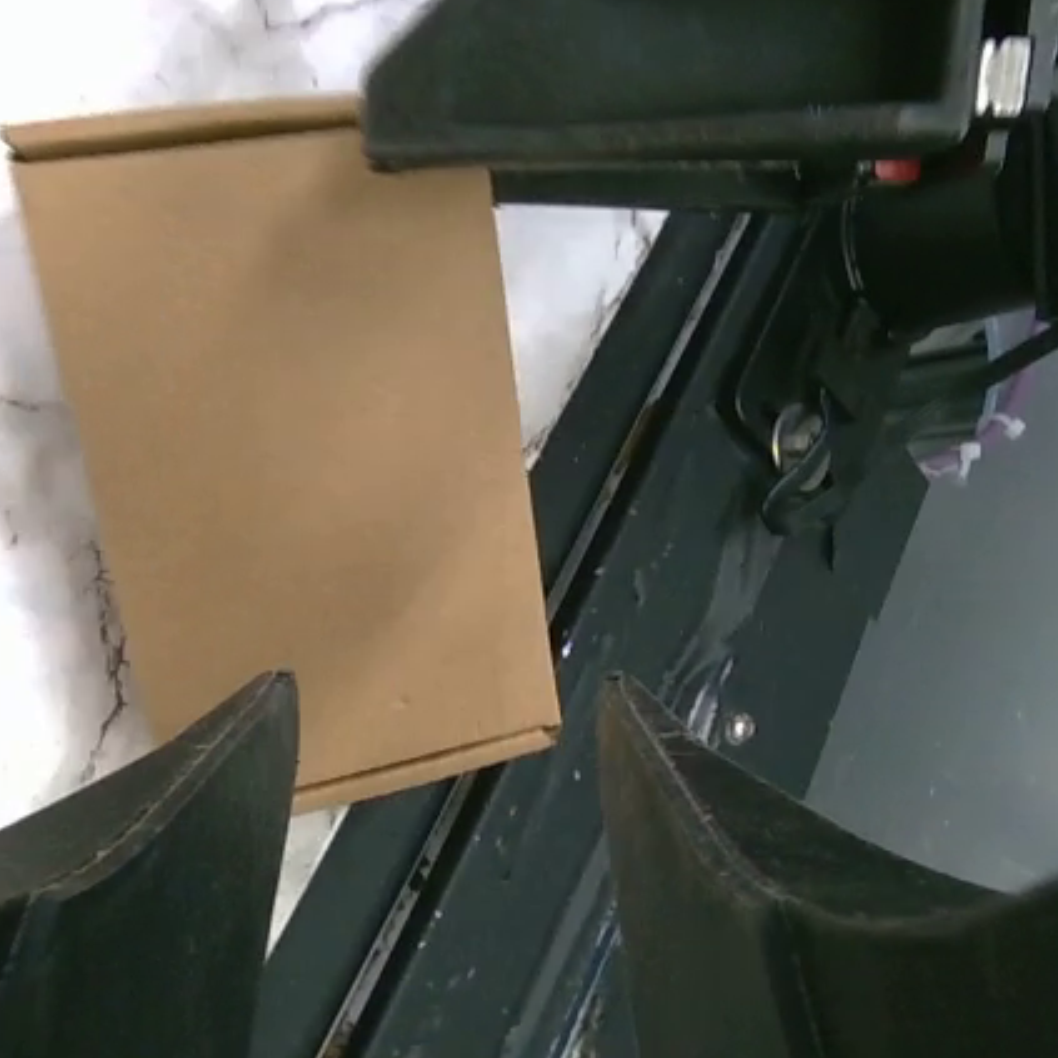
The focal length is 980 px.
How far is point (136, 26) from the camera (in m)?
0.21
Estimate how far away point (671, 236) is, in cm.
31.0
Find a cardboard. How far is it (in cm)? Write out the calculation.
Pixel: (276, 321)
Edge pixels: (235, 106), (387, 792)
Size in pixels = √((387 - 235)² + (792 - 106)²) = 703 px
True size ≈ 13.2 cm
Distance from the camera = focal length × true size / size in pixels = 980 × 13.2 / 703 = 18.4 cm
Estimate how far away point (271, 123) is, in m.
0.17
